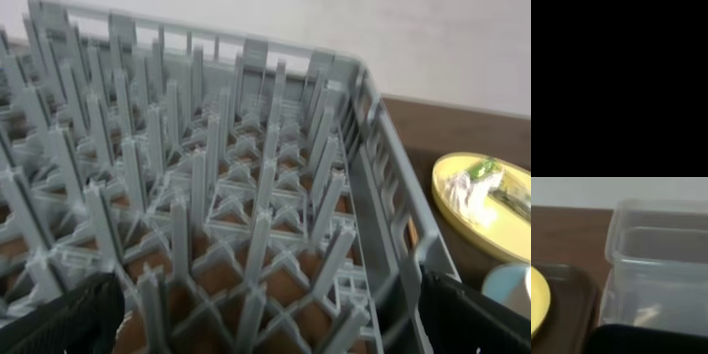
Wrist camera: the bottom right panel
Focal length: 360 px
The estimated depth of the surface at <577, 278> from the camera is 17 inches.
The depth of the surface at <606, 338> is 12 inches.
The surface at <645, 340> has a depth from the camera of 12 inches.
